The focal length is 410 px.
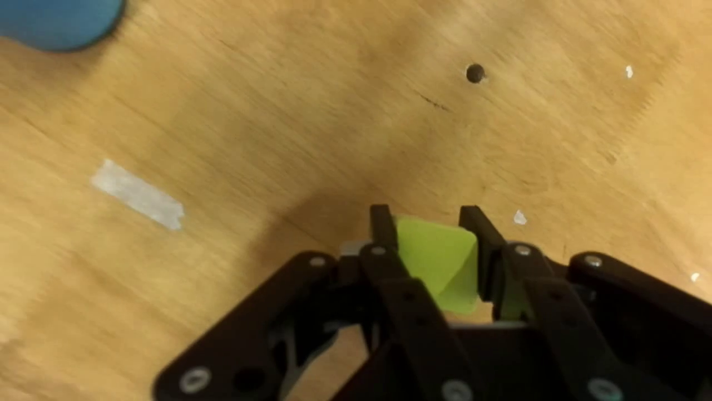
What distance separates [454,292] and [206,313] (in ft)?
0.376

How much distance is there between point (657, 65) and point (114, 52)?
26.9 centimetres

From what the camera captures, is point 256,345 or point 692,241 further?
point 692,241

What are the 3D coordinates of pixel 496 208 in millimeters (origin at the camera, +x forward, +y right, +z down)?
(206, 70, 3)

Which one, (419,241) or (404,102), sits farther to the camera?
(404,102)

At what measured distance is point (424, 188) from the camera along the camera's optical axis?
20.1 cm

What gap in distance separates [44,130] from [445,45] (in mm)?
187

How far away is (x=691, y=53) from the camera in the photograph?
8.66 inches

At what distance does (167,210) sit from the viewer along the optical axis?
0.607 ft

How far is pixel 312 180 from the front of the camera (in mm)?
194

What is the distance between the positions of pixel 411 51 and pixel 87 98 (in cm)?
14.9

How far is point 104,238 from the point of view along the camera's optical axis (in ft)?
0.597

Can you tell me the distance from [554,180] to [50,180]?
238mm

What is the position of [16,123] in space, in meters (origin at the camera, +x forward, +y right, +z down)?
(0.176, -0.147, -0.034)

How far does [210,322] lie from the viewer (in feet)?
0.619

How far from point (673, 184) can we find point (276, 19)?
223 mm

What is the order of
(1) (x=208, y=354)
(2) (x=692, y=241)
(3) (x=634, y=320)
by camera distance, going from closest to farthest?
(1) (x=208, y=354)
(3) (x=634, y=320)
(2) (x=692, y=241)

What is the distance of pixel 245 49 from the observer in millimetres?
188

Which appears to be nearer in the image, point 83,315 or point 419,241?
point 419,241

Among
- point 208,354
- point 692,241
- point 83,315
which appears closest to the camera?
point 208,354

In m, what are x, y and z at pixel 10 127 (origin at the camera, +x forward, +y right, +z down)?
(0.176, -0.150, -0.032)

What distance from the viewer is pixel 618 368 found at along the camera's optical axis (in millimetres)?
74

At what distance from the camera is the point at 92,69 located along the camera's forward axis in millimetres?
180
